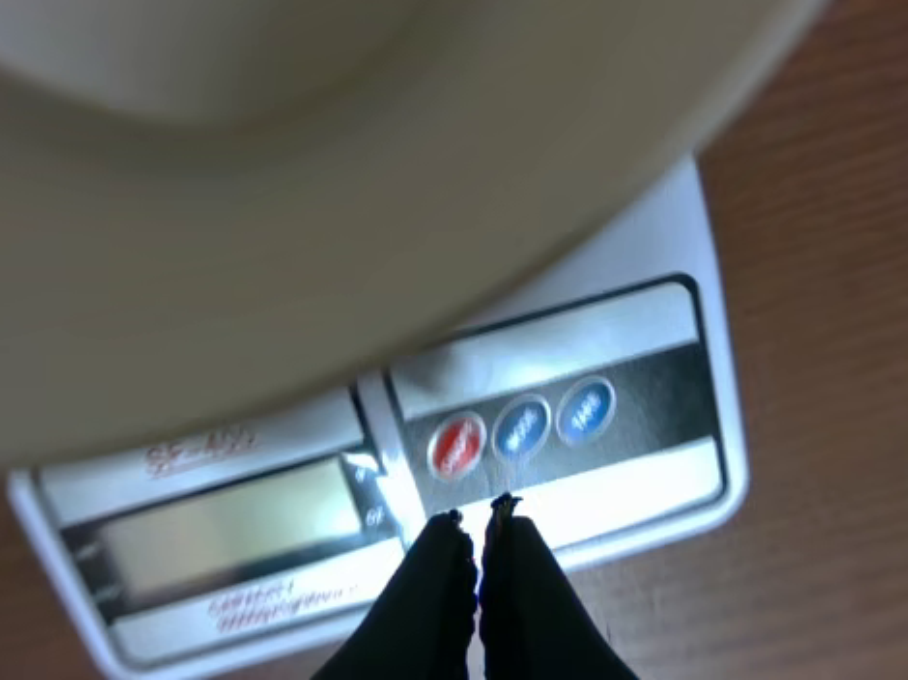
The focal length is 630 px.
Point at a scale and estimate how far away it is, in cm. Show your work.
Position in the image: (223, 538)
Edge pixels: (80, 631), (727, 331)
Apparent size = sqrt((727 - 80)^2 + (631 - 331)^2) = 713 px
True size ≈ 15.2 cm
Distance = focal length * true size / apparent size = 630 * 15.2 / 713 = 13.4 cm
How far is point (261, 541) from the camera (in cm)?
13.3
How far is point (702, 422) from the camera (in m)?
0.137
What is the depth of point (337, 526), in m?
0.134
